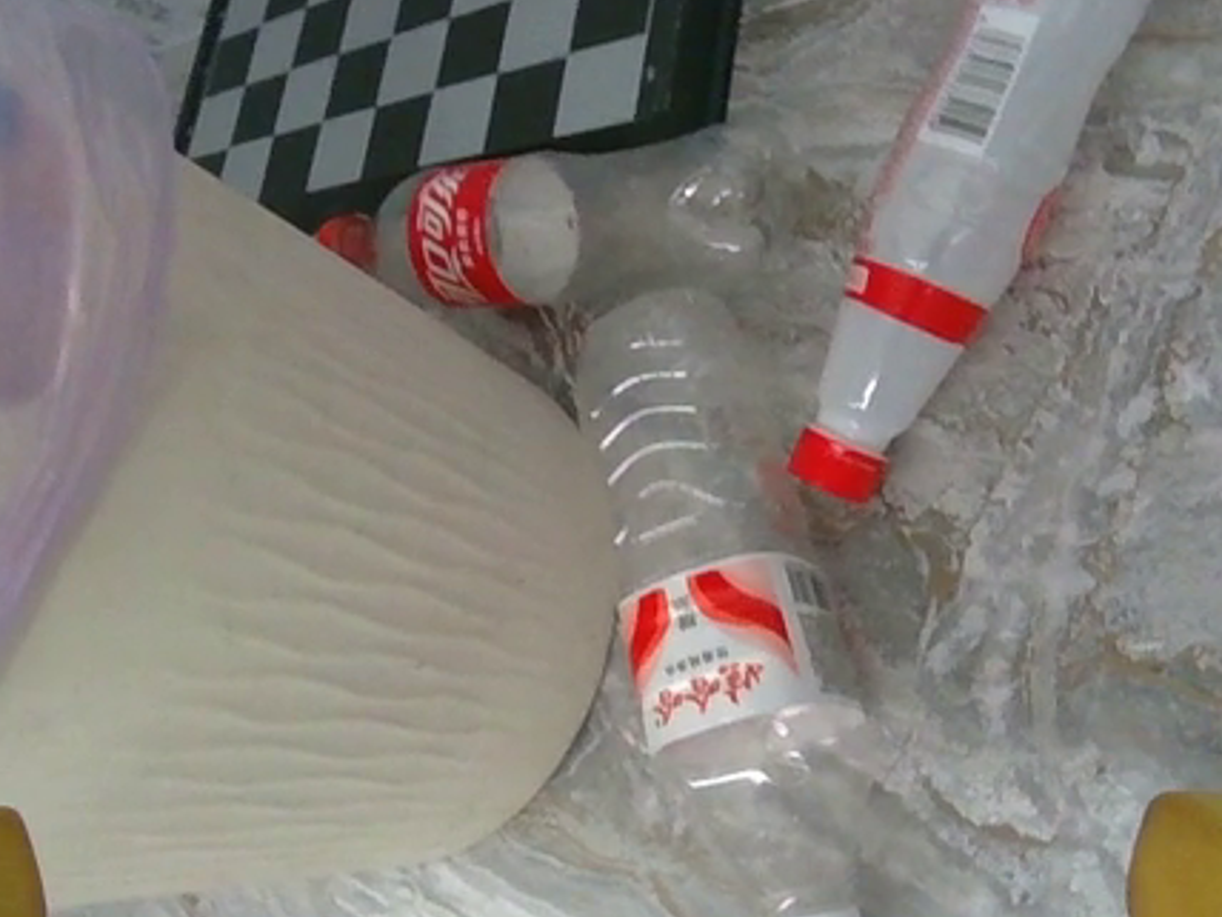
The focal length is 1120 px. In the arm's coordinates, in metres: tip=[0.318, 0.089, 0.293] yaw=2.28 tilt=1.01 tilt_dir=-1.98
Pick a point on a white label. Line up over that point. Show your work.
White label: at (720, 635)
Where the gripper would land: (1169, 897)
Offset right in the picture ≈ -0.096 m
Offset up in the picture ≈ 0.074 m
Picture right, in the arm's axes = (cos(yaw), sin(yaw)) = (cos(2.28), sin(2.28)) = (-0.651, 0.759)
Picture up, in the arm's axes = (-sin(yaw), cos(yaw)) = (-0.759, -0.651)
Move = offset right · picture right + offset up · picture up = -0.096 · (-0.651, 0.759) + 0.074 · (-0.759, -0.651) = (0.006, -0.121) m
New position = tip + move = (0.318, 0.089) + (0.006, -0.121) = (0.324, -0.032) m
Length of the move = √(0.006² + (-0.121)²) = 0.121 m
Lined up to begin with (within 0.02 m)? 0.121 ≥ 0.02, so no
